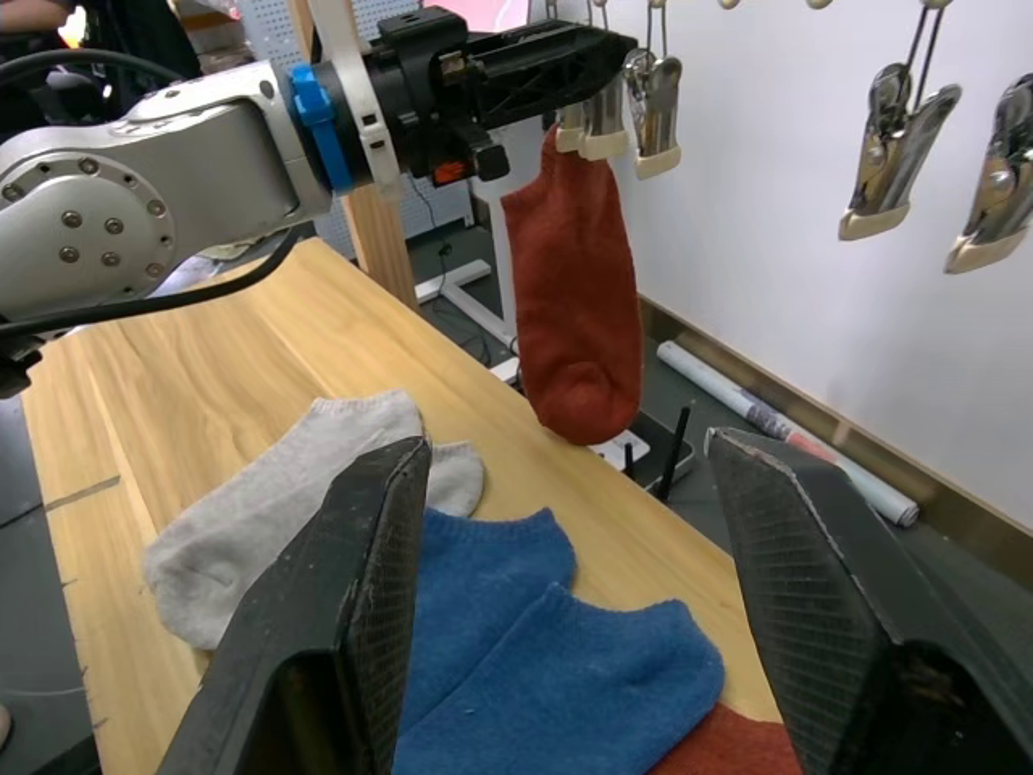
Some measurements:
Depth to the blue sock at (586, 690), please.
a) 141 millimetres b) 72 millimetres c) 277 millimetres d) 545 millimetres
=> c
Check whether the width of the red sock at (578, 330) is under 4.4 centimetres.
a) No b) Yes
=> a
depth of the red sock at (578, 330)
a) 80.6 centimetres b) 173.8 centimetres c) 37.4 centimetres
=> c
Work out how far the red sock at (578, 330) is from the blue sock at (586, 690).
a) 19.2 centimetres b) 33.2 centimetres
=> a
